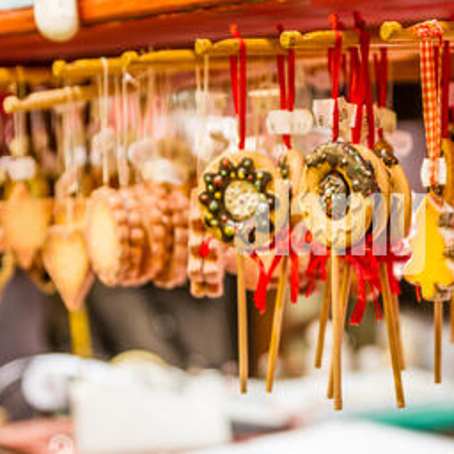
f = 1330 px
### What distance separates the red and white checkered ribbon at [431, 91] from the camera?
Around 74.7 centimeters.

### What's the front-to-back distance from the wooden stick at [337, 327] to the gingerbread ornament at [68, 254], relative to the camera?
The gingerbread ornament at [68, 254] is farther by 23.0 centimeters.

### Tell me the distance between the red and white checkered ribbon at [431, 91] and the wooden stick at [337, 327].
Around 14.5 centimeters.

